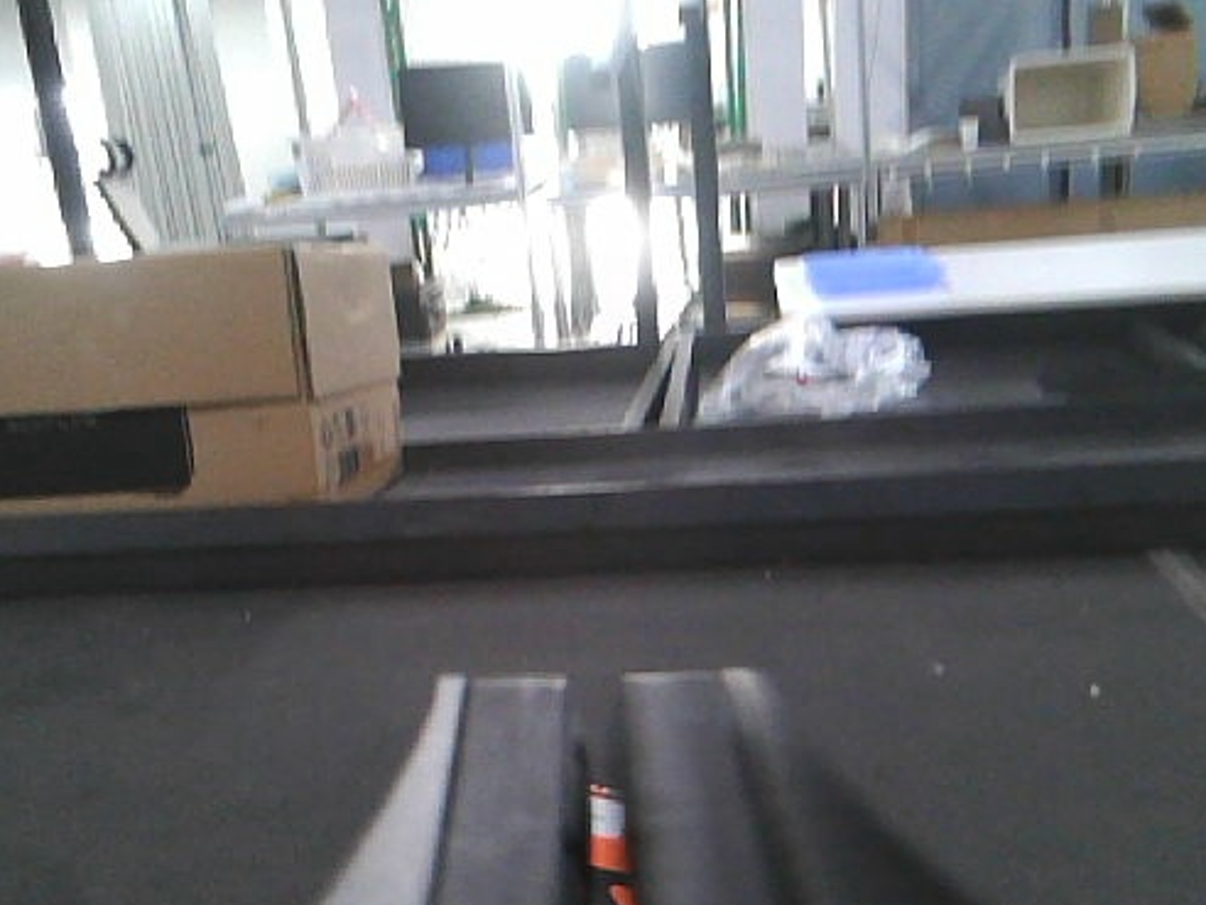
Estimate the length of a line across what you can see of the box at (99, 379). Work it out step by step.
Real size ≈ 21.2 cm
Opposite edges: (94, 264), (105, 506)
Apparent size = √((105 - 94)² + (506 - 264)²) = 242 px
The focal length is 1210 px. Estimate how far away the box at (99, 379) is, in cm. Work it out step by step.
Distance from the camera = focal length · real size / apparent size = 1210 · 21.2 / 242 = 106.0 cm
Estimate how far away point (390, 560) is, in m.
1.031
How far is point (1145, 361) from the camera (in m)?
1.680
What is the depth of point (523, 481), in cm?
118.5
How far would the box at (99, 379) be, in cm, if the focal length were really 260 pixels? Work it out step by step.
Distance from the camera = focal length · real size / apparent size = 260 · 21.2 / 242 = 22.8 cm
